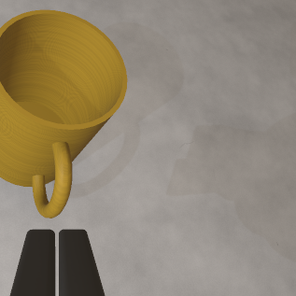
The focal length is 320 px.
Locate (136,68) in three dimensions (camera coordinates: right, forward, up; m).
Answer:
(-0.016, 0.366, 0.088)

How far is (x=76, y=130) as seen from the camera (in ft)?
0.563

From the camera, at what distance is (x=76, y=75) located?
241 millimetres

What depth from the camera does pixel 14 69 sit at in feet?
0.740

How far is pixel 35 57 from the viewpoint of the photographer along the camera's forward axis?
0.741 feet

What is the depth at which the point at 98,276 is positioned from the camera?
7.4 centimetres

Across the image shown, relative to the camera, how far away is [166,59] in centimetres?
39.3

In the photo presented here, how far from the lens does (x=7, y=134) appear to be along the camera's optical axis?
0.598 feet

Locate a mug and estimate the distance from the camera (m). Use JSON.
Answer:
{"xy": [52, 88], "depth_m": 0.263}

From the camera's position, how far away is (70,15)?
0.656 ft

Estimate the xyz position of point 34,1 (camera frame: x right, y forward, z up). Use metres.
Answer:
(-0.123, 0.333, 0.161)
